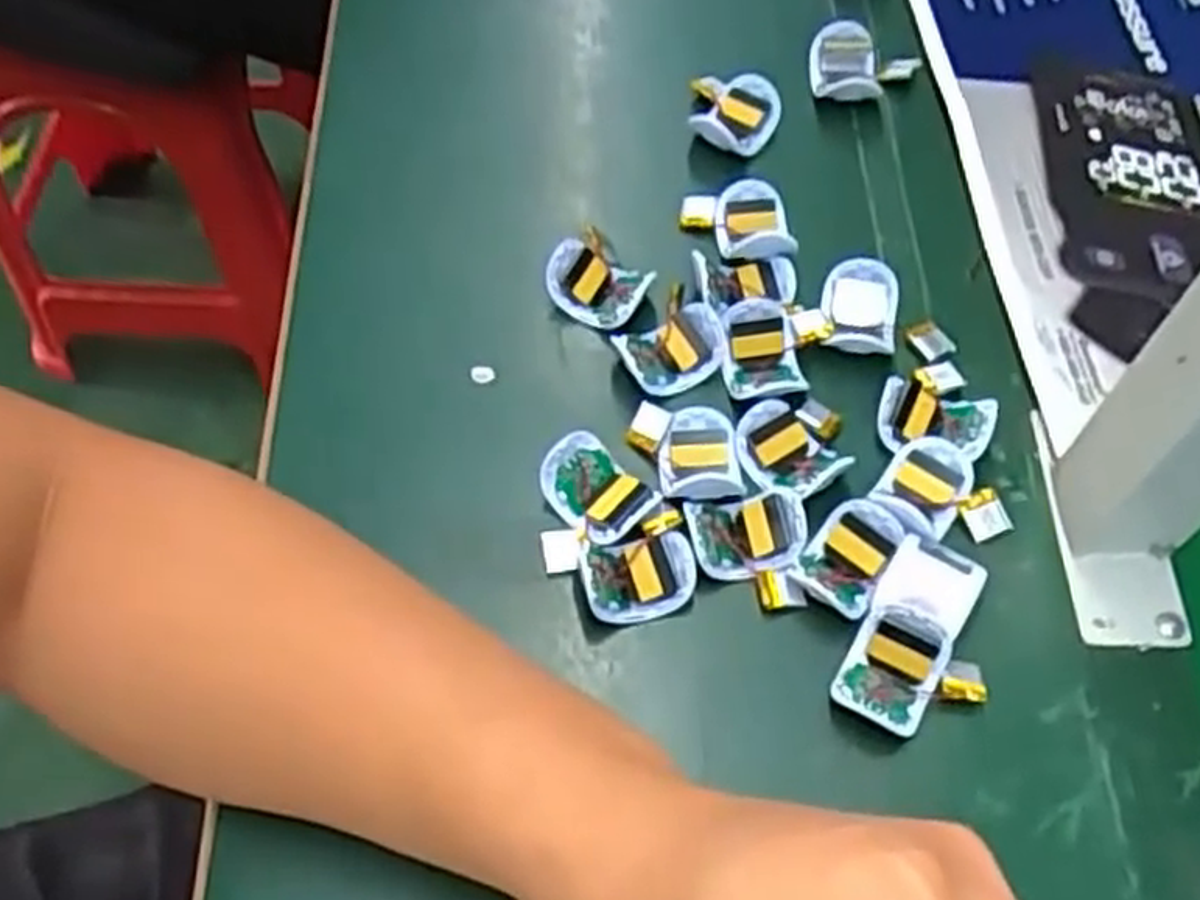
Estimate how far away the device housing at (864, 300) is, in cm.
46.3
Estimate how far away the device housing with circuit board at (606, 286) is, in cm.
47.1
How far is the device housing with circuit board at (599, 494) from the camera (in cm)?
41.8
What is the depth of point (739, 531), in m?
0.407
